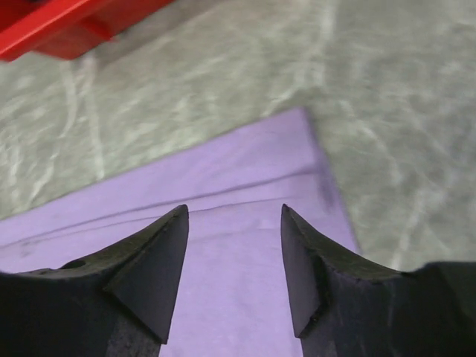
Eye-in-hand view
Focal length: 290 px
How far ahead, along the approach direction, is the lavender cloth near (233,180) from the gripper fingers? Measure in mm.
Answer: 86 mm
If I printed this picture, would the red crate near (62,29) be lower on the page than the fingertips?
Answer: No
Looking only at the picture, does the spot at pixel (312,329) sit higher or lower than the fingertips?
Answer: Lower
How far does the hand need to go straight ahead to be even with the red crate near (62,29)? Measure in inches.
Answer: 5.2 in
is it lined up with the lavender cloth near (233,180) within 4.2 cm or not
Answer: No
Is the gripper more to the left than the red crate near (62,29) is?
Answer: No
